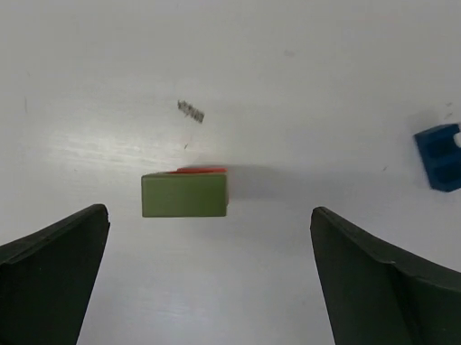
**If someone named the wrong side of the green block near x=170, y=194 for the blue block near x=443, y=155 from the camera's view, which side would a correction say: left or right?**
right

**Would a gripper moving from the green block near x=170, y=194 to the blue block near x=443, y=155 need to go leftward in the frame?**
no

